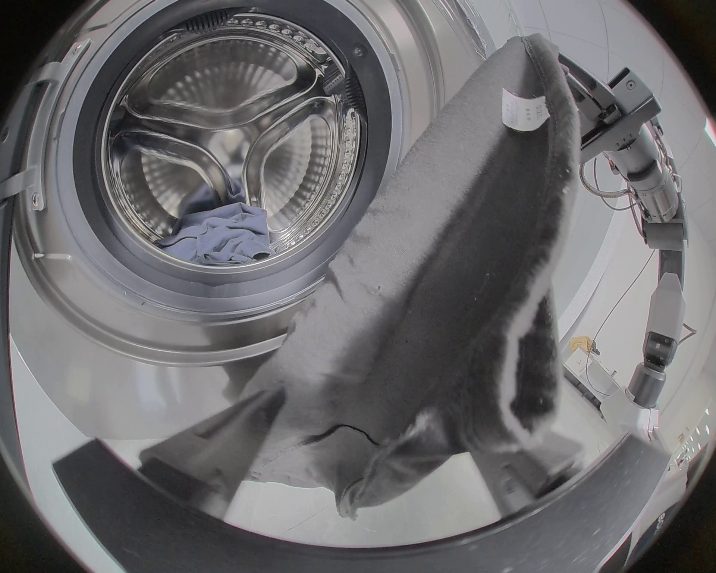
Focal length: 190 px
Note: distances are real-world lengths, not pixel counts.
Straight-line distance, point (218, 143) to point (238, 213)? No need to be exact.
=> 143 millimetres
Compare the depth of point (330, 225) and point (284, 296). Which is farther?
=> point (330, 225)
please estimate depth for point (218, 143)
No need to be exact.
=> 260 millimetres
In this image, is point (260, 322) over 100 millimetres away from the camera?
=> yep
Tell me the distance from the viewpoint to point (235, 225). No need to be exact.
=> 273 millimetres
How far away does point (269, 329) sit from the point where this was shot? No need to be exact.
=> 232 millimetres
